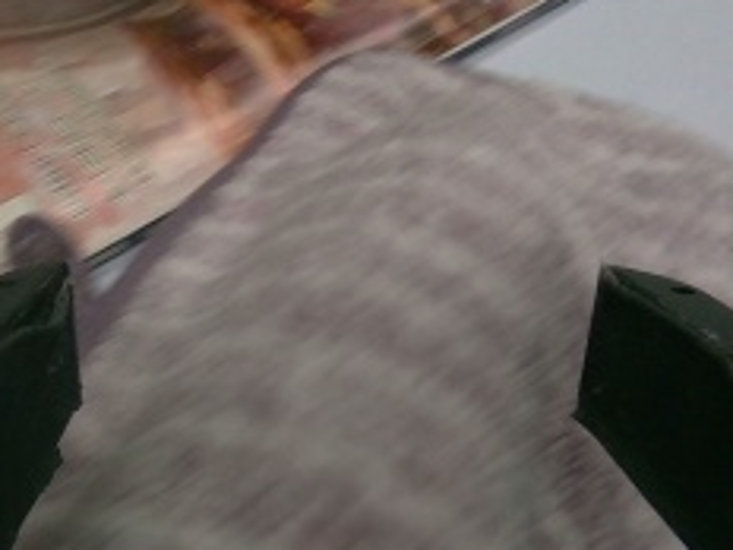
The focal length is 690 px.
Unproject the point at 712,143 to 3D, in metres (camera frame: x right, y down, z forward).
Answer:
(0.093, -0.036, 0.202)

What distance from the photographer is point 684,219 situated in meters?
0.185

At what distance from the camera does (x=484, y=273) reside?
14.5cm

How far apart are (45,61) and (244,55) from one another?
0.186ft

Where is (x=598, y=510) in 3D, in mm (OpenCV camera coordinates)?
(37, 38, 119)

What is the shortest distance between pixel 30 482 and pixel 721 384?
78 mm

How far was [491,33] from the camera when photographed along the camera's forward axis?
21.0 centimetres

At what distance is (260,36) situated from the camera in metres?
0.196

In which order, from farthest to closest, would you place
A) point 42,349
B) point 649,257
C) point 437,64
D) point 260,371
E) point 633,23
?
point 633,23 > point 437,64 > point 649,257 > point 260,371 > point 42,349

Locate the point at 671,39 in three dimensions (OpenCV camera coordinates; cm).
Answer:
(9.3, -7.3, 22.5)

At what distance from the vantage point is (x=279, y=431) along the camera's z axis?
0.344ft

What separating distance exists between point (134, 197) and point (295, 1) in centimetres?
8.6

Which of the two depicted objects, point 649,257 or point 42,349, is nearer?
point 42,349

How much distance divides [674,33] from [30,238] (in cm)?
20.1

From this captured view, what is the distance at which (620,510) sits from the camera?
12.1 cm

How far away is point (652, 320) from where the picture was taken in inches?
3.53

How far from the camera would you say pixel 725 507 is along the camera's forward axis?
7.9 centimetres

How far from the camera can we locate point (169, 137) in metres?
0.172

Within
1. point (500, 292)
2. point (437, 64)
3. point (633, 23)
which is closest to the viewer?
point (500, 292)

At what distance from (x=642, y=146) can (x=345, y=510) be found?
14.0 centimetres

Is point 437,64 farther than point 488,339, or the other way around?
point 437,64

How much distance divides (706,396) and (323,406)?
2.05 inches

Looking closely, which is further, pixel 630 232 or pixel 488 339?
pixel 630 232
